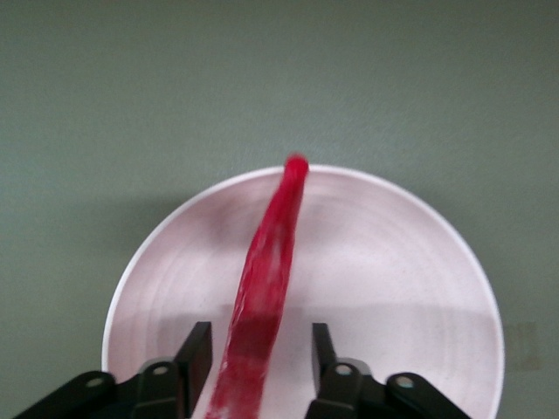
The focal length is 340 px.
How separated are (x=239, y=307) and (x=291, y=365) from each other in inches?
1.90

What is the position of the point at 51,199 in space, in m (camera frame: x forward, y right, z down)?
(0.188, -0.129, -0.008)

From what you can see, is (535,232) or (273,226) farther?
(535,232)

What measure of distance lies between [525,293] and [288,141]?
0.160 meters

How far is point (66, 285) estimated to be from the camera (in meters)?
0.190

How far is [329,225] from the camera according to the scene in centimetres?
17.9

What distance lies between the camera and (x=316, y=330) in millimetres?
150

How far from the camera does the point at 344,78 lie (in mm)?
186

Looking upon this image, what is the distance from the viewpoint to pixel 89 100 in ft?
0.611

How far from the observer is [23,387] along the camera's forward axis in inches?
7.59

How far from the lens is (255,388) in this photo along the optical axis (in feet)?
0.550

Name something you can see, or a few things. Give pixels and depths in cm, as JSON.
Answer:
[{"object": "chili", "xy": [272, 262], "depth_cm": 16.8}, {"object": "plate", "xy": [394, 262], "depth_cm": 18.0}]

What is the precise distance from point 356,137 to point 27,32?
0.192 meters

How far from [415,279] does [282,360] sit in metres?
0.085

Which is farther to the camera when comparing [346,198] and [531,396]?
[531,396]

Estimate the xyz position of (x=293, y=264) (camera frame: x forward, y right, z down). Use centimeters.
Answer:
(18.2, 0.6, 2.8)

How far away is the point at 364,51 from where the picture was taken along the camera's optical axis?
0.613 ft
